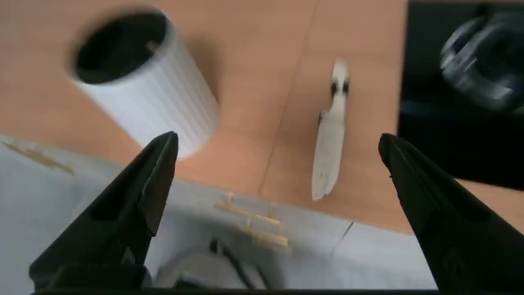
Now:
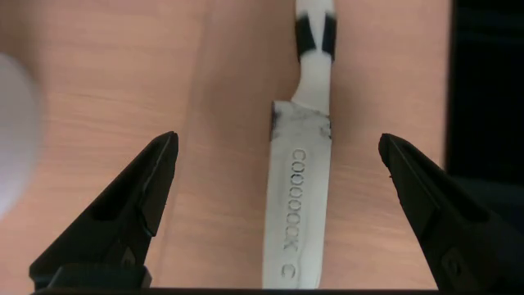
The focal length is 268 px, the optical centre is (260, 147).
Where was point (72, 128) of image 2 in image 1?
[223, 119]
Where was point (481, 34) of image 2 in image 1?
[422, 91]
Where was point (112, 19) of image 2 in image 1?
[245, 76]
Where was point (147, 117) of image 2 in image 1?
[258, 117]
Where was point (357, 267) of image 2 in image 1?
[355, 186]
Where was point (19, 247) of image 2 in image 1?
[195, 165]
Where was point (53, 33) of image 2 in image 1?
[217, 80]
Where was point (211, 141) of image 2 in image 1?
[288, 128]
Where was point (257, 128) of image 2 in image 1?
[310, 124]
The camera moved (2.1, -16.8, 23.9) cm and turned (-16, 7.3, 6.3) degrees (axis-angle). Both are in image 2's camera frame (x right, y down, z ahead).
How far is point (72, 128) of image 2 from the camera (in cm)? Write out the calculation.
Same point in image 1: (223, 119)
Lens distortion: small
Corrected for the turn = (223, 119) rotated by (16, -7.3, -6.3) degrees = (176, 44)
Parallax in x = 176 - 72 = 104 px
Pixels from centre = 176 - 260 = -84 px
Depth = (focal length * move right - pixels from centre * move ahead) / parallax = (268 * 2.1 - (-84) * 23.9) / 104 = (562.8 - (-2007.6)) / 104 = 2570.4 / 104 = 24.7 cm
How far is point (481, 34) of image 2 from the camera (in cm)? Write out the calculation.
Same point in image 1: (422, 91)
Lens distortion: small
Corrected for the turn = (422, 91) rotated by (16, -7.3, -6.3) degrees = (382, -4)
Parallax in x = 382 - 481 = -99 px
Pixels from centre = 382 - 260 = 122 px
Depth = (focal length * move right - pixels from centre * move ahead) / parallax = (268 * 2.1 - 122 * 23.9) / (-99) = (562.8 - 2915.8) / (-99) = -2353 / (-99) = 23.8 cm
